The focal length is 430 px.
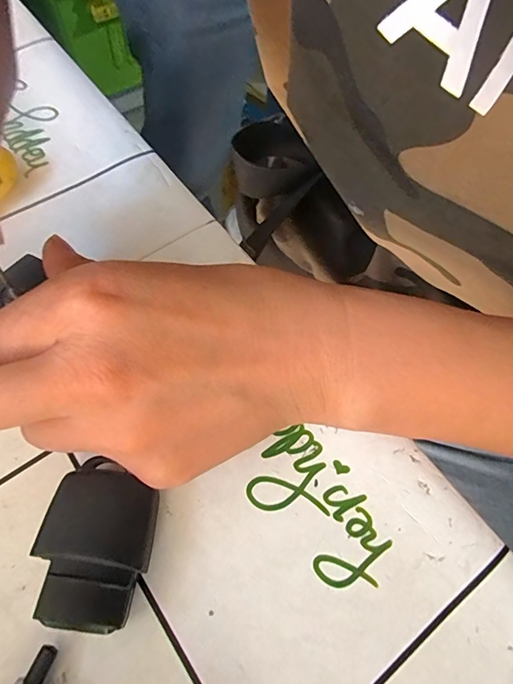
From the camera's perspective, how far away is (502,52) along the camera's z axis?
0.414 ft

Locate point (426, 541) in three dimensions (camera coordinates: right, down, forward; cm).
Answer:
(5.8, 6.8, 14.7)

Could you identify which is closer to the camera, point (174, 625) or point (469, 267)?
point (174, 625)

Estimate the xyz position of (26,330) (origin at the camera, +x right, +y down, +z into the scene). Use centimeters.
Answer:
(-6.3, -0.3, 11.9)

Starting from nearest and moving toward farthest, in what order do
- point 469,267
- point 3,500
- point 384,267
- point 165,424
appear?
point 165,424
point 3,500
point 469,267
point 384,267

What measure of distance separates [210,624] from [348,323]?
104mm

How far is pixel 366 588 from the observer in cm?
14.0

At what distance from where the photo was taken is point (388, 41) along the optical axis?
13.0 centimetres

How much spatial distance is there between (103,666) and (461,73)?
205 mm

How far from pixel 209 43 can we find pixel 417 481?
1.715 feet

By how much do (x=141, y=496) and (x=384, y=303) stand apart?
10.1 cm

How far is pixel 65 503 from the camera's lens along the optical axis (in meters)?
0.14

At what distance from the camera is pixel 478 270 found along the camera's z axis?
17.0 cm

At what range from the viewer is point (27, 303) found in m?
0.12

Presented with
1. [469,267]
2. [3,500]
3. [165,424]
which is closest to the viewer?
[165,424]

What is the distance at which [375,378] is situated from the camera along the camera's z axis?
0.14 m

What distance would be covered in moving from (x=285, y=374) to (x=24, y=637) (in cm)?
11.2

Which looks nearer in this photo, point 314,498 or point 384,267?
point 314,498

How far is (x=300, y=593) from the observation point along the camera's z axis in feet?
0.46

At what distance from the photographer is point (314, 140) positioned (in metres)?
0.18

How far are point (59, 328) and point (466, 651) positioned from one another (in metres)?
0.15

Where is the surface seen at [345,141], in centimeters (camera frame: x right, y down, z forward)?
(3.4, -7.7, 16.6)

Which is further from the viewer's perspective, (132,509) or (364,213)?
(364,213)
